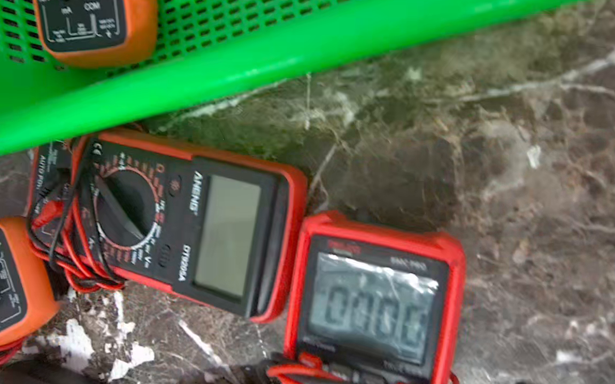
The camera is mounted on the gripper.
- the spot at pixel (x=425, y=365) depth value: 15.6 cm.
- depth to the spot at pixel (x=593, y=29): 17.3 cm.
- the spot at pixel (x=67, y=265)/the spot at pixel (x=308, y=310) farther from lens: The spot at pixel (x=67, y=265).
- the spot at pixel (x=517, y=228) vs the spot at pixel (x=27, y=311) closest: The spot at pixel (x=517, y=228).
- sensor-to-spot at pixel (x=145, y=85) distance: 14.6 cm.
